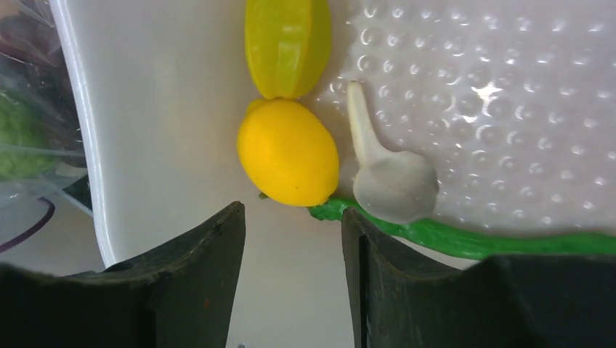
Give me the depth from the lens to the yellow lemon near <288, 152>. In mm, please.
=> Approximately 206 mm.
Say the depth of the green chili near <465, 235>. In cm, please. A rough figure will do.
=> Approximately 23 cm.
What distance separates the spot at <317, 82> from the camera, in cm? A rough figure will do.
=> Approximately 24 cm.
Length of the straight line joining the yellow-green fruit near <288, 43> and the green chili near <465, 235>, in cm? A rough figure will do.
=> Approximately 18 cm.
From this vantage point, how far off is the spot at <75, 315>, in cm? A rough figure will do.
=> Approximately 5 cm.
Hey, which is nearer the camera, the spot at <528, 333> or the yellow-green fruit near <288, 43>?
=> The spot at <528, 333>.
